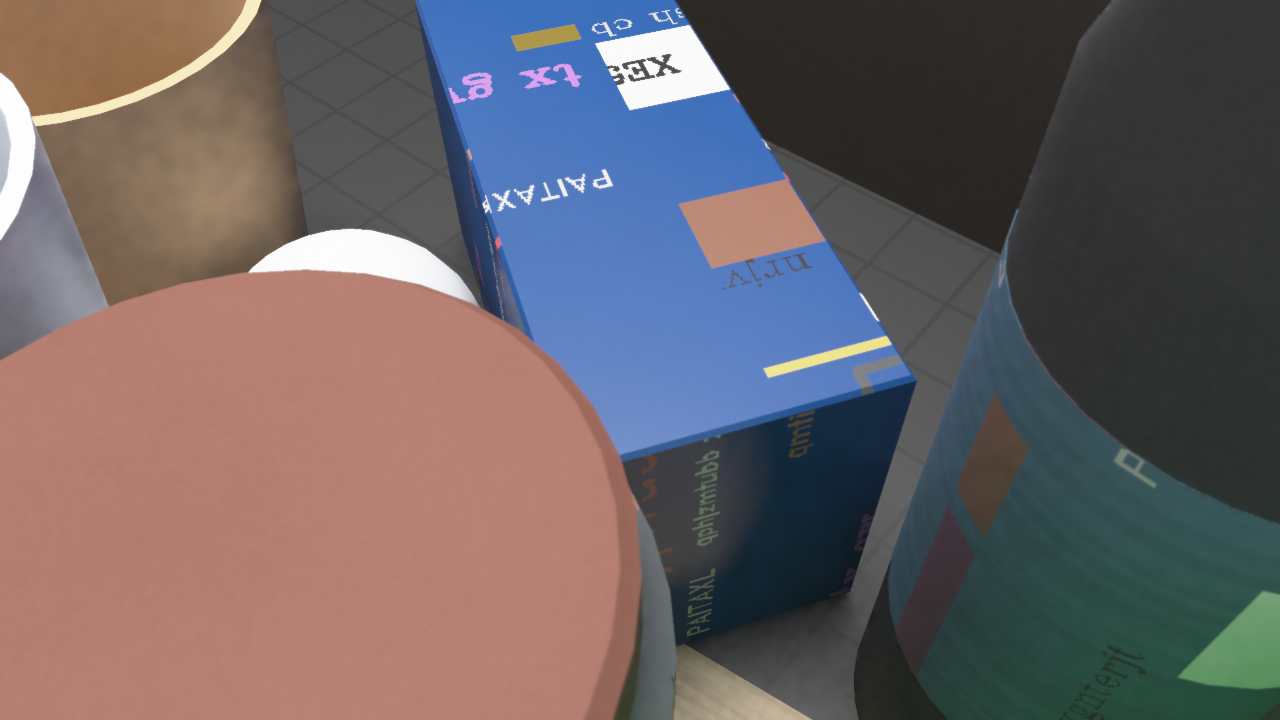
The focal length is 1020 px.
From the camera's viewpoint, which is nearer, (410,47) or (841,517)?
(841,517)

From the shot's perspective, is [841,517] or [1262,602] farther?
[841,517]

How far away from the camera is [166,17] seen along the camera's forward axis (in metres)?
0.239

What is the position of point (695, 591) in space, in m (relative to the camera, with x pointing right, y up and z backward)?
(0.010, -0.043, -0.191)

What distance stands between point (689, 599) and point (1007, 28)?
0.394m

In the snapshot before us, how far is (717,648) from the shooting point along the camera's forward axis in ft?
0.681

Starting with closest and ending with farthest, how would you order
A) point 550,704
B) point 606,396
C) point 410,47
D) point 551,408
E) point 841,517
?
point 550,704
point 551,408
point 606,396
point 841,517
point 410,47

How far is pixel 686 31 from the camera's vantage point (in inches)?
8.65

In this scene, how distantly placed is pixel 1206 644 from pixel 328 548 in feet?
0.307

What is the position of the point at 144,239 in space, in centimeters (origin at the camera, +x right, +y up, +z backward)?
(-10.1, 2.5, -20.8)

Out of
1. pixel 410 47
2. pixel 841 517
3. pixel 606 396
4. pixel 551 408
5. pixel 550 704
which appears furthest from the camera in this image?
pixel 410 47

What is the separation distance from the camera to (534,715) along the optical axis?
87mm

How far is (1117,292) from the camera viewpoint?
0.302ft

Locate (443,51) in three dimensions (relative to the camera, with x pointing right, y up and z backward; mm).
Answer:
(-42, 66, -216)

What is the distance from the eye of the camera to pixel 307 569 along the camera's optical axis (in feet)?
0.315

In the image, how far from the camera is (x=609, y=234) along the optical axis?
0.180m

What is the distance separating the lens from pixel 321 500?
10.1 cm

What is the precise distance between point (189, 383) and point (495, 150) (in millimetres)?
97

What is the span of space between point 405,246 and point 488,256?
1.8 centimetres

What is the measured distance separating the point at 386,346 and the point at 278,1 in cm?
30.0

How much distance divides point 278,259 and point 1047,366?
151 mm

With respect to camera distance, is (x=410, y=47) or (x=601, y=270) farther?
(x=410, y=47)

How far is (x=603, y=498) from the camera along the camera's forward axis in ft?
0.330
